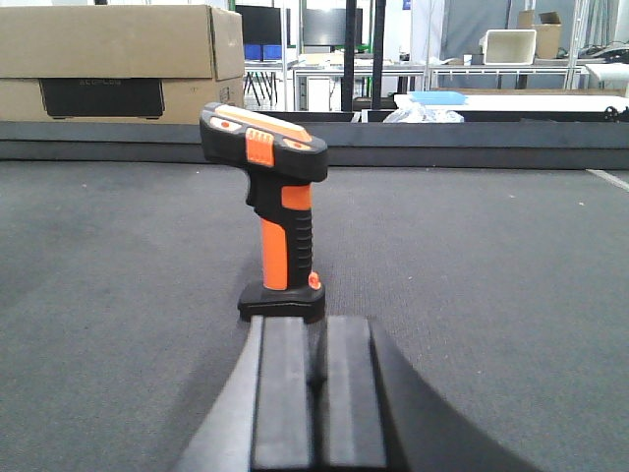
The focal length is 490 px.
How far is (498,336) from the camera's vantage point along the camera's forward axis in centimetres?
41.0

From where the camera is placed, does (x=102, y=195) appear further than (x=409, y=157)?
No

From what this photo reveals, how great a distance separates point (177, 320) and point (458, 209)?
17.32 inches

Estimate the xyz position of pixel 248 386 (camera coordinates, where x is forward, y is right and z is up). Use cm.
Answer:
(9.1, -1.2, -3.1)

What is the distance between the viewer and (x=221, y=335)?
41.6 cm

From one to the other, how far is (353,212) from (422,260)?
6.94 inches

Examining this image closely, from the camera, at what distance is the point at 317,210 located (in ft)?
2.337

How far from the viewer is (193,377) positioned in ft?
1.202

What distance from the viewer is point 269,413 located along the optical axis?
84mm

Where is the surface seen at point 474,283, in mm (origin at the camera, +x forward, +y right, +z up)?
(498, 162, -65)

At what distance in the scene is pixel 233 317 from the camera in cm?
44.5

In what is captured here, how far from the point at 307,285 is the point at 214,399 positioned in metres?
0.129

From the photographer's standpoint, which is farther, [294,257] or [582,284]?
[582,284]

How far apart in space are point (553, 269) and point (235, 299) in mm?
339

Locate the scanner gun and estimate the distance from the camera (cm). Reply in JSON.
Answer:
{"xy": [276, 221], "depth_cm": 41.0}

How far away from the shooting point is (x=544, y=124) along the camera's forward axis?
0.902 metres

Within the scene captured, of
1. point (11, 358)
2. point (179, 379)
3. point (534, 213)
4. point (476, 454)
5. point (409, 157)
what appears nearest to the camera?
point (476, 454)

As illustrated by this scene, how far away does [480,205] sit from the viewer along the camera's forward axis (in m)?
0.730
